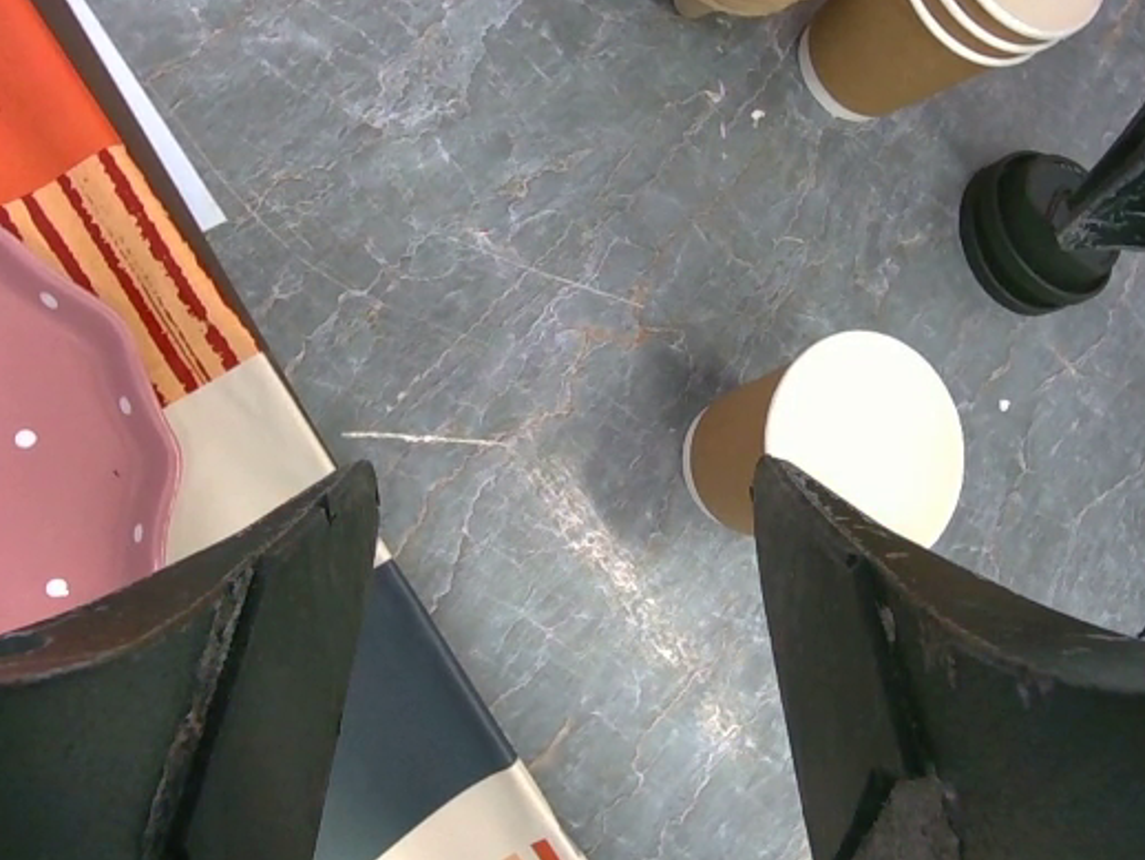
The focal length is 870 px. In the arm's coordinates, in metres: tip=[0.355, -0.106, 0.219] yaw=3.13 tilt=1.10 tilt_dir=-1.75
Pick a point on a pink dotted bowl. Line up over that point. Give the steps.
Pink dotted bowl: at (16, 458)
Where the gripper would land: (406, 510)
Offset right in the image ≈ -0.135 m
Offset up in the image ≈ 0.016 m
Image right, in the arm's axes = (cos(yaw), sin(yaw)) = (cos(3.13), sin(3.13)) = (-1.000, 0.012)
Image up, in the arm's axes = (-sin(yaw), cos(yaw)) = (-0.012, -1.000)
Move = offset right × image right + offset up × image up = -0.135 × (-1.000, 0.012) + 0.016 × (-0.012, -1.000) = (0.135, -0.018) m
New position = tip + move = (0.355, -0.106) + (0.135, -0.018) = (0.490, -0.124) m
Distance to move = √(0.135² + (-0.018)²) = 0.136 m
Lined up already (within 0.02 m)? 0.136 ≥ 0.02, so no
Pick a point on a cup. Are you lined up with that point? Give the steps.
Cup: at (860, 414)
Where the gripper would land: (406, 510)
Offset right in the image ≈ 0.152 m
Offset up in the image ≈ 0.033 m
Image right, in the arm's axes = (cos(yaw), sin(yaw)) = (cos(3.13), sin(3.13)) = (-1.000, 0.012)
Image up, in the arm's axes = (-sin(yaw), cos(yaw)) = (-0.012, -1.000)
Move = offset right × image right + offset up × image up = 0.152 × (-1.000, 0.012) + 0.033 × (-0.012, -1.000) = (-0.152, -0.031) m
New position = tip + move = (0.355, -0.106) + (-0.152, -0.031) = (0.203, -0.137) m
Distance to move = √((-0.152)² + (-0.031)²) = 0.155 m
Lined up (within 0.02 m)? 0.155 ≥ 0.02, so no
